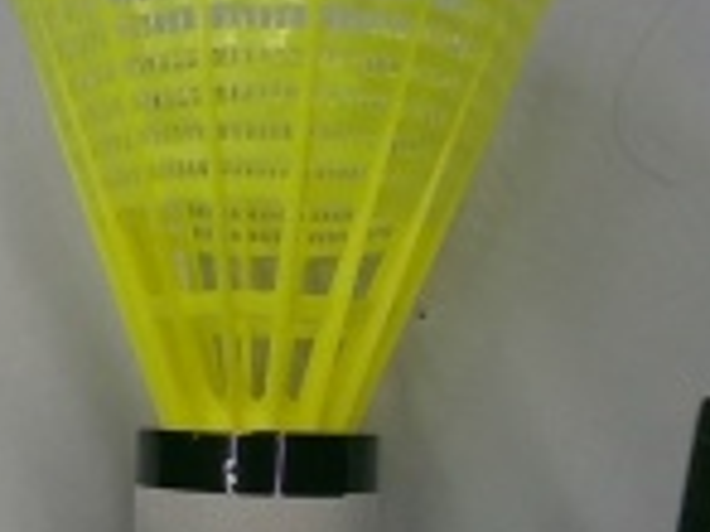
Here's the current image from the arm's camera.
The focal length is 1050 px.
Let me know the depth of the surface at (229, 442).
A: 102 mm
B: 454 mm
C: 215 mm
A: 102 mm

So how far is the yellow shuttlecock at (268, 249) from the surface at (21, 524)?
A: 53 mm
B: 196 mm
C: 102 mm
A: 53 mm

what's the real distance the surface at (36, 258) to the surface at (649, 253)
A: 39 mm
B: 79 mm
B: 79 mm

